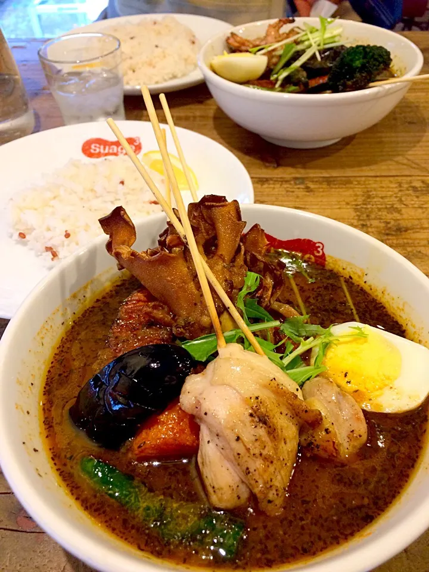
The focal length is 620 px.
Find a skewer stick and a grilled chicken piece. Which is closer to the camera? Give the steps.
Skewer stick: at (185, 218), depth ~ 27.8 cm
Grilled chicken piece: at (246, 427), depth ~ 24.8 cm
Depths: 24.8 < 27.8
Answer: grilled chicken piece
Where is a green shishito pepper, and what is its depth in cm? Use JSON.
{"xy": [167, 512], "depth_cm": 25.9}
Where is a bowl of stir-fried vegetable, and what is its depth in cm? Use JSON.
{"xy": [307, 77], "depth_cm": 53.4}
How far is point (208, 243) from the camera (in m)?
0.324
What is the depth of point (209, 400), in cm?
25.4
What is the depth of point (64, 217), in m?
0.452
